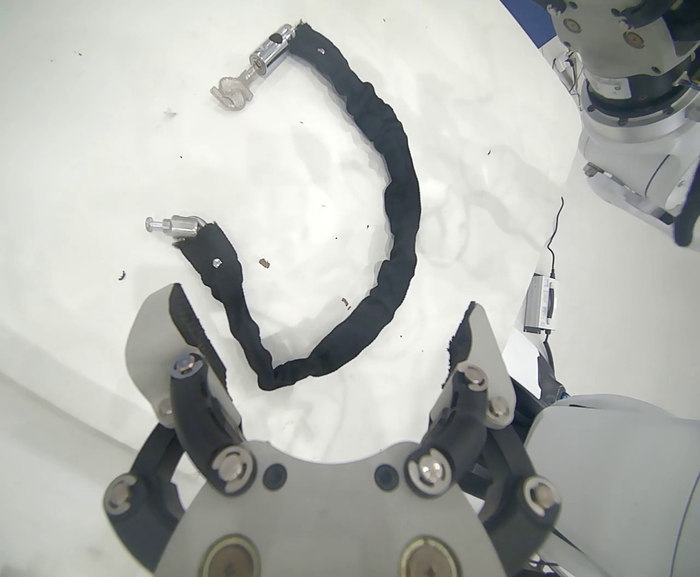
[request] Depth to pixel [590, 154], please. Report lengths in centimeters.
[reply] 21.6 cm.
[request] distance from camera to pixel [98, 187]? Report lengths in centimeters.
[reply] 17.8 cm.
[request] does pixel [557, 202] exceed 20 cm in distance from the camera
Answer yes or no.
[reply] Yes.
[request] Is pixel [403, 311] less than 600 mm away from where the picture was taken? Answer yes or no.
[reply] Yes.
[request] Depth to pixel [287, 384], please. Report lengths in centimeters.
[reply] 21.5 cm.
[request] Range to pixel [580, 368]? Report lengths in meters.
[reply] 1.471 m.
